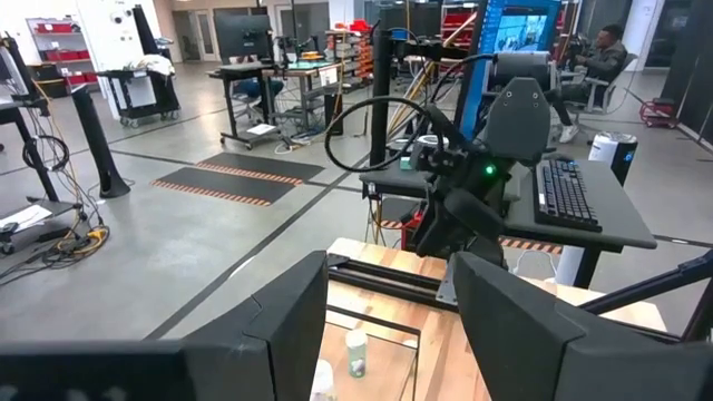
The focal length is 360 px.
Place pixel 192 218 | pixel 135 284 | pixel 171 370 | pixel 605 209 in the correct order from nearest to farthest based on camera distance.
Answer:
pixel 171 370, pixel 605 209, pixel 135 284, pixel 192 218

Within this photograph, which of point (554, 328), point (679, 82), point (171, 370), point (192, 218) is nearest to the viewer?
point (171, 370)

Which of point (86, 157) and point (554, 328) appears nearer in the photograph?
point (554, 328)

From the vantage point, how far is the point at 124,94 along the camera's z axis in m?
4.949

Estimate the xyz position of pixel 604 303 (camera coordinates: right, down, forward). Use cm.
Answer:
(43.3, 17.7, 63.2)

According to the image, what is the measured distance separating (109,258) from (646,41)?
263.96 inches

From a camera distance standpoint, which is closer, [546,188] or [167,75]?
[546,188]

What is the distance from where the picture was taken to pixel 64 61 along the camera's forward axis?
200.30 inches

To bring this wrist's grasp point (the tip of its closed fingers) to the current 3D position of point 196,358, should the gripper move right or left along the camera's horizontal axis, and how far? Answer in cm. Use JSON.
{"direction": "left", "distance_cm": 2.7}

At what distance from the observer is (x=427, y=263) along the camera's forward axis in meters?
0.913

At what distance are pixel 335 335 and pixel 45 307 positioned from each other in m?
2.281

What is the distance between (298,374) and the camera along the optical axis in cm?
7.5

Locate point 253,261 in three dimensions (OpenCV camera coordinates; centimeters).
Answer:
(-68.3, 37.0, 231.8)

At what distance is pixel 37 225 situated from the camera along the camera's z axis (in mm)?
2556

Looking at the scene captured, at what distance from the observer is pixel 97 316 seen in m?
1.916

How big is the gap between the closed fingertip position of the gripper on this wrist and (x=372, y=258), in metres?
0.840

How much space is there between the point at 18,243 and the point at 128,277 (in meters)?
1.012

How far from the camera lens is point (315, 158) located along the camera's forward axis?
153.01 inches

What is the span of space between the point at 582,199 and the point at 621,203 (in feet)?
0.415

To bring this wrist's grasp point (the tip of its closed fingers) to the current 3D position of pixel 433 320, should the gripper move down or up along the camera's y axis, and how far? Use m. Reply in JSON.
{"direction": "down", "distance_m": 0.223}

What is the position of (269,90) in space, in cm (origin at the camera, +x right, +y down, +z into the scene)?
(-110.3, -137.5, 438.4)

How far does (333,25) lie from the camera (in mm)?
5311

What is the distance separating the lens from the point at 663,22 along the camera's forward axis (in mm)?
4771

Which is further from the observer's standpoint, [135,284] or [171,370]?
[135,284]

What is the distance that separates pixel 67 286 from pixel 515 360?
2781mm

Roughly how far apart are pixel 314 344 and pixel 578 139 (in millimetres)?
4767

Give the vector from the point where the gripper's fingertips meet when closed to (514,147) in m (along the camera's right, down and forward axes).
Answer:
(0.140, -0.074, 0.241)
